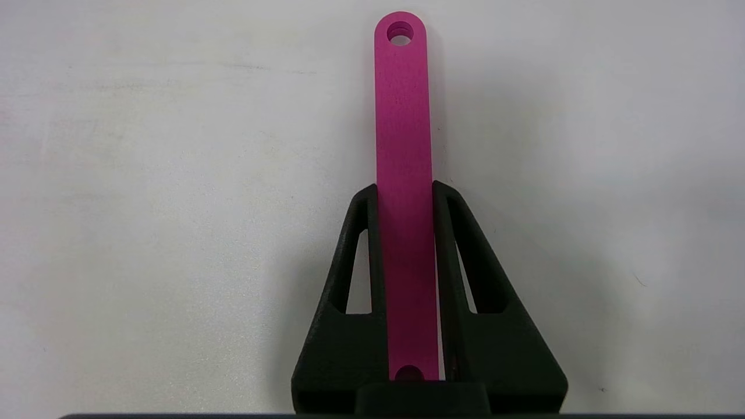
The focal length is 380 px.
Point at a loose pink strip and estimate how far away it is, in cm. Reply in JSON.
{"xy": [404, 175], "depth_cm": 11.9}
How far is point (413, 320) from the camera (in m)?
0.115
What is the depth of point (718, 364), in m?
0.114
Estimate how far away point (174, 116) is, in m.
0.130
